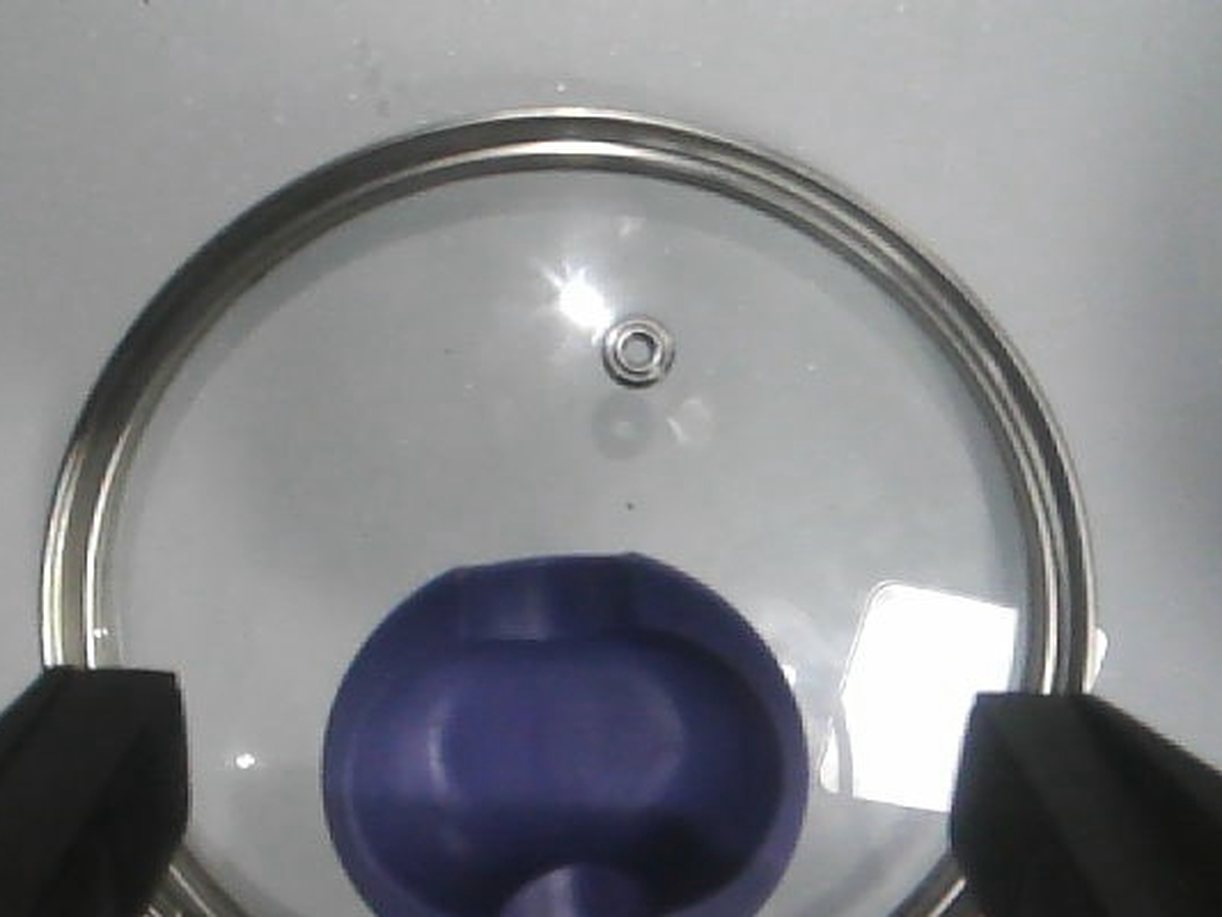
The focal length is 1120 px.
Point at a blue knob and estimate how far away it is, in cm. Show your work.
Pixel: (560, 792)
Opposite edges: (324, 793), (806, 747)
Apparent span = sqrt((806 - 324)^2 + (793 - 747)^2) = 484 px
True span: about 6.1 cm
Distance = focal length * true span / apparent span = 1120 * 6.1 / 484 = 14.1 cm
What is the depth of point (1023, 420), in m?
0.19
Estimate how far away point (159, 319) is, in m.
0.18
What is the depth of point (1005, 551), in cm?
19.5
